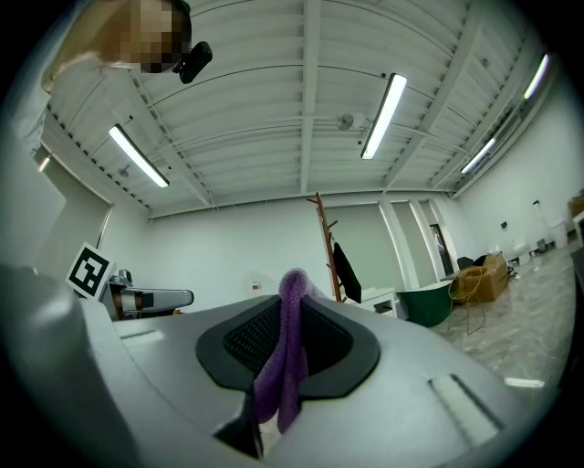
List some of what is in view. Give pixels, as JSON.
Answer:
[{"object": "purple cloth", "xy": [285, 352]}]

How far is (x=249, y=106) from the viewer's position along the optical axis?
1.204m

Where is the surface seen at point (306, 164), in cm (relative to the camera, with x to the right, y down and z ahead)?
(19.6, -92.7, 190.4)

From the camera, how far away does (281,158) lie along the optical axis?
1974mm

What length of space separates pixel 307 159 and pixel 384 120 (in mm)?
1098

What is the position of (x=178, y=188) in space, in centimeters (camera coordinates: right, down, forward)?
(-219.8, -76.3, 214.8)

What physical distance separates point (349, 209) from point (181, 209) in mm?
3566

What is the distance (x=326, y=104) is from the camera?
4.141ft

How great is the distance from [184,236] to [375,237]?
3.842 m

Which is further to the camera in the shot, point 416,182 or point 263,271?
point 416,182

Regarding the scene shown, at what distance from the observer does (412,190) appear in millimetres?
2783

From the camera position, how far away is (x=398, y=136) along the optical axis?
5.276 ft

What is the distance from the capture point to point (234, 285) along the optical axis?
2.042 m

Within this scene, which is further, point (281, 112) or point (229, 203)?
point (229, 203)

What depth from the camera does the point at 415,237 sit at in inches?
94.92

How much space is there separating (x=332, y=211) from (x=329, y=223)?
28.4 centimetres

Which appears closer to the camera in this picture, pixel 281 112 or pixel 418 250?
pixel 281 112

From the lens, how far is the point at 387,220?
2.586 metres
